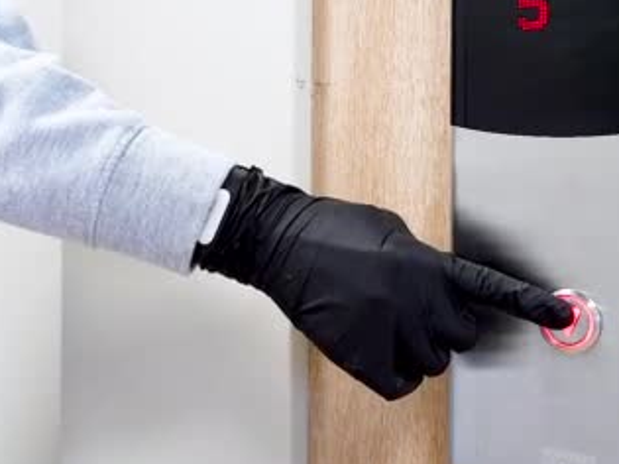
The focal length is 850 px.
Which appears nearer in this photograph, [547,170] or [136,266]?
[547,170]

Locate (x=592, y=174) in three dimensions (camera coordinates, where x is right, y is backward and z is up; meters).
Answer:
(0.16, -0.51, 0.03)

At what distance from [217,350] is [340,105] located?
0.71 ft

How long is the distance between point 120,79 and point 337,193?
0.71 ft

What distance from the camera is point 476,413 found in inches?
22.4

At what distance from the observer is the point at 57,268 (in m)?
1.02

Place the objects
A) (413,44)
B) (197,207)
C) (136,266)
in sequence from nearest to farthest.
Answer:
(197,207) < (413,44) < (136,266)

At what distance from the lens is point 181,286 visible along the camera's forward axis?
2.28 ft

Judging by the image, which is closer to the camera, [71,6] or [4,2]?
[4,2]

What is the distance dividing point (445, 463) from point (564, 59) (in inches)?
11.4

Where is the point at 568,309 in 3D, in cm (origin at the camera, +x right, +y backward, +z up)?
(15, -51, -4)

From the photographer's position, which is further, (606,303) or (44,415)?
(44,415)

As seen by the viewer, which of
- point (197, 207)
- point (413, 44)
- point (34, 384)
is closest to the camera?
point (197, 207)

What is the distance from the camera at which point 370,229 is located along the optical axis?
54 centimetres

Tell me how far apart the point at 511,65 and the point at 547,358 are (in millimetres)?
181

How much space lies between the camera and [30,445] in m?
1.04

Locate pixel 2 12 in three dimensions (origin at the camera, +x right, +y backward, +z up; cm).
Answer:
(-19, -51, 13)

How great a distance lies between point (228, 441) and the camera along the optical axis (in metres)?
0.67

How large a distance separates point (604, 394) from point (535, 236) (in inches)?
3.9

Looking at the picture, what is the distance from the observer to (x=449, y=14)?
591 mm

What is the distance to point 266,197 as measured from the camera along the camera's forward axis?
53 centimetres

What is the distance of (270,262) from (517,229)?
0.16 meters

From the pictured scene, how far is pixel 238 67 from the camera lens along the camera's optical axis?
2.15 feet
